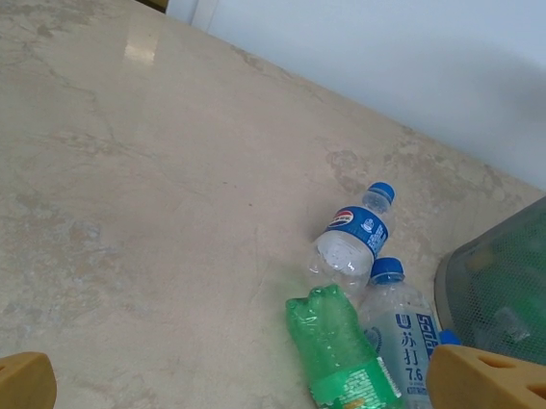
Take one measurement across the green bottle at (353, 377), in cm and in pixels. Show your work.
True size ≈ 6.2 cm
Endpoints: (313, 398), (384, 362)
Apparent size = √((384 - 313)² + (398 - 362)²) = 80 px
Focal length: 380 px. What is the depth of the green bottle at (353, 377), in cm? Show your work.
Distance = focal length · true size / apparent size = 380 · 6.2 / 80 = 29.4 cm
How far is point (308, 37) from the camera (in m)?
0.529
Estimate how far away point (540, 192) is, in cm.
66.1
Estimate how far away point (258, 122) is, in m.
0.465
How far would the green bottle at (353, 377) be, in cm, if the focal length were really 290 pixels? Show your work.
Distance = focal length · true size / apparent size = 290 · 6.2 / 80 = 22.5 cm
